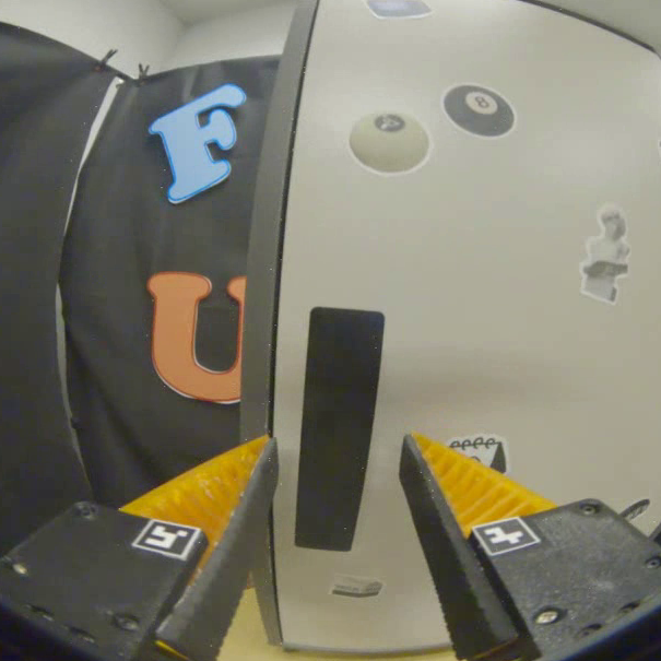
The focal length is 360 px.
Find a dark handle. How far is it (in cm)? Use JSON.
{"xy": [338, 428], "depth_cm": 16.2}
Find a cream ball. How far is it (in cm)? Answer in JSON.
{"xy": [389, 141], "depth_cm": 16.0}
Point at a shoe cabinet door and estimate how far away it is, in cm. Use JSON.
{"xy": [546, 362], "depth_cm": 15.3}
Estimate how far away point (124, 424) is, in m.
0.706
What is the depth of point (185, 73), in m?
0.764
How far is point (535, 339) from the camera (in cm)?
15.5
